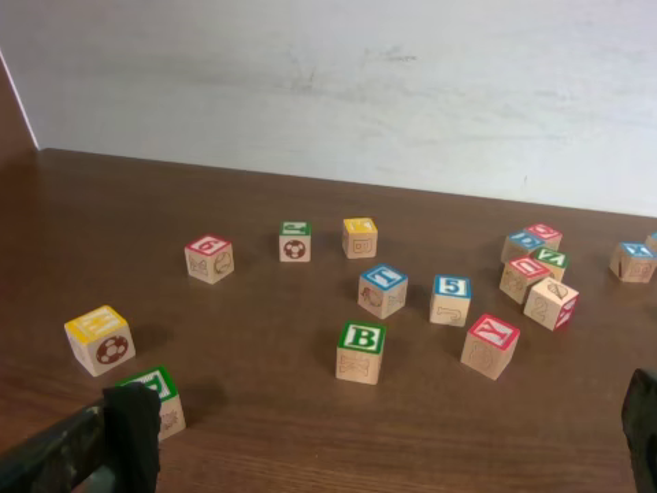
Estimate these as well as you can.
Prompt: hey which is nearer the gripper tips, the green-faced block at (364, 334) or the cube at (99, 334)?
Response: the green-faced block

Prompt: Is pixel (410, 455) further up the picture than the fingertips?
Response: no

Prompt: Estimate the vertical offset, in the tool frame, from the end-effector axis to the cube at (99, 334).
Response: 11.2 cm down

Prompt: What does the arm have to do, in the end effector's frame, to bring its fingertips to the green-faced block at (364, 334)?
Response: 0.9 cm left, 12.5 cm down, 18.9 cm forward

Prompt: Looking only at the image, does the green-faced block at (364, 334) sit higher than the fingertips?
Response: yes

